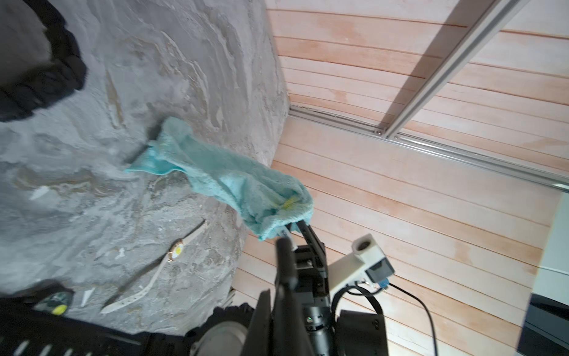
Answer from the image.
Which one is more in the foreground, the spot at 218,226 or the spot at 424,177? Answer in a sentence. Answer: Of the spot at 218,226 and the spot at 424,177, the camera is closer to the spot at 218,226.
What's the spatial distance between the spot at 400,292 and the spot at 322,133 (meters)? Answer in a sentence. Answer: The actual distance between the spot at 400,292 and the spot at 322,133 is close to 0.596 m.
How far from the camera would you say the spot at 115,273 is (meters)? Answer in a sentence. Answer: Measured from the camera, the spot at 115,273 is 0.246 m away.
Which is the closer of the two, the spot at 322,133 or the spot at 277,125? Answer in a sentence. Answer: The nearer to the camera, of the spot at 322,133 and the spot at 277,125, is the spot at 277,125.
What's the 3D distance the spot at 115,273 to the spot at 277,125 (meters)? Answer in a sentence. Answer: The vector from the spot at 115,273 to the spot at 277,125 has a length of 0.535 m.
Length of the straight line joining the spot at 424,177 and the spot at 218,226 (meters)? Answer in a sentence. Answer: Between the spot at 424,177 and the spot at 218,226, the distance is 0.708 m.
